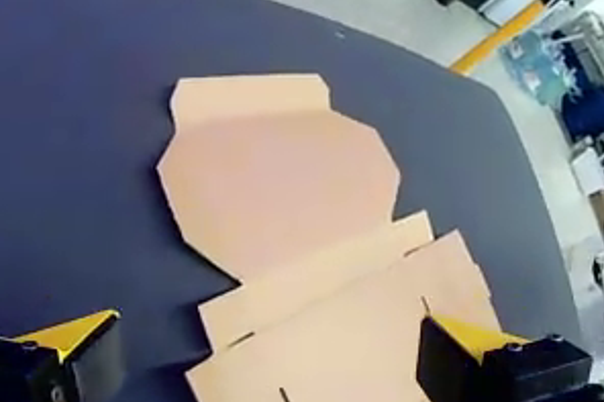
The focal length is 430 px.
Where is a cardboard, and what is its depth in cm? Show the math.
Location: (272, 176)
Endpoints: (239, 78), (309, 252)
Span in pixels = √((309 - 239)² + (252 - 78)²) = 188 px
Physical span ≈ 17.5 cm
Depth = focal length × physical span / span in pixels = 430 × 17.5 / 188 = 40.0 cm
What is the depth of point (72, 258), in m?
0.259
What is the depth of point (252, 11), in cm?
47.7
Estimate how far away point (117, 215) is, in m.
0.289
